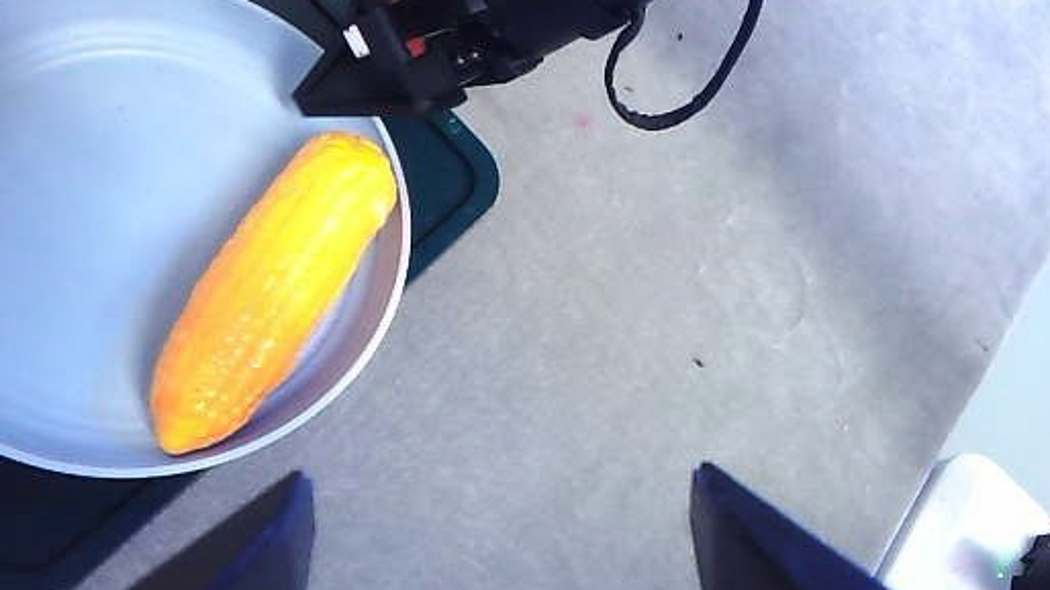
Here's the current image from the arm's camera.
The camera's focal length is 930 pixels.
### For the log: distance between the plate seen at x=56, y=156 and the corn seen at x=293, y=254? Tell me briefly.
roughly 111 millimeters

### How wide is the corn, so I know how far to open the claw? Answer in a sentence.
I'd estimate 45 millimeters.

### Measure longest side of the corn. Tell me briefly.
Best guess, 136 millimeters.

### What's the distance to the corn from the camera position? Tell me briefly.
Estimated at 339 millimeters.

### What depth does the camera see the plate at? Answer in a sentence.
It's about 367 millimeters away.

